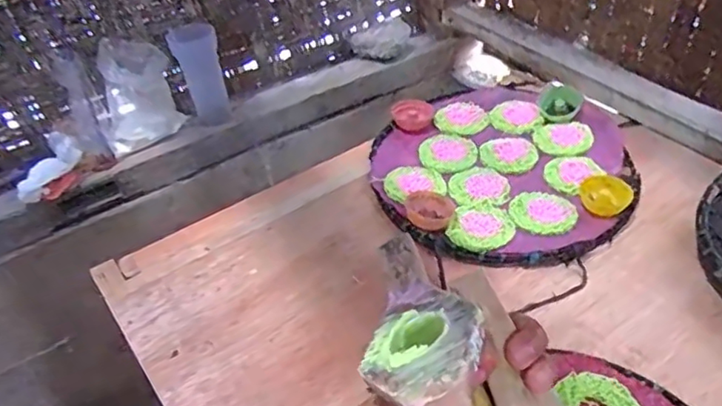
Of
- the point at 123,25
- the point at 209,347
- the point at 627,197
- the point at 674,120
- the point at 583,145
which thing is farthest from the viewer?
the point at 123,25

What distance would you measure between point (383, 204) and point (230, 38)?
0.602 metres

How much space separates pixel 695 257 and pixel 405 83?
769mm

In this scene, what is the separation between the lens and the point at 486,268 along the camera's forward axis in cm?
66.5

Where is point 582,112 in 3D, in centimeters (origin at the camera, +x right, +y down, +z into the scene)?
(33.1, -13.5, 86.6)

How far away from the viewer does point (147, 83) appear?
3.483 feet

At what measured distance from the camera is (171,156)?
3.565 ft

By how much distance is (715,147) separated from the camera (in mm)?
857

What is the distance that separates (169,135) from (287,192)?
1.293 feet

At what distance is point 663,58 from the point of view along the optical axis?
3.301 ft

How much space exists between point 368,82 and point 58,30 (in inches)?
22.39

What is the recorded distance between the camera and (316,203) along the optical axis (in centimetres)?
78.2

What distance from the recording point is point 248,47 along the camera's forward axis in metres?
1.197

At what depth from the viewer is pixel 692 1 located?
3.010 feet

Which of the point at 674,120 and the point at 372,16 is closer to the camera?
the point at 674,120

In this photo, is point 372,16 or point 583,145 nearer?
point 583,145

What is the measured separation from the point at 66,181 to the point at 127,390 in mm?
494

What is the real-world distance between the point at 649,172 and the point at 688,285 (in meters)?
0.203

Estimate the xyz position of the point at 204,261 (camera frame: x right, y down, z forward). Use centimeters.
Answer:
(-18.8, 7.1, 71.8)

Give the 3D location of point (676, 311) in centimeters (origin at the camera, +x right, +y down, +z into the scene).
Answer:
(33.4, 11.5, 60.3)

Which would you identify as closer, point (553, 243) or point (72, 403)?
point (553, 243)

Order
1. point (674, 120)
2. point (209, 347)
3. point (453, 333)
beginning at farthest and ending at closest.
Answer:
point (674, 120)
point (209, 347)
point (453, 333)

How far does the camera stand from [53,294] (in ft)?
3.492
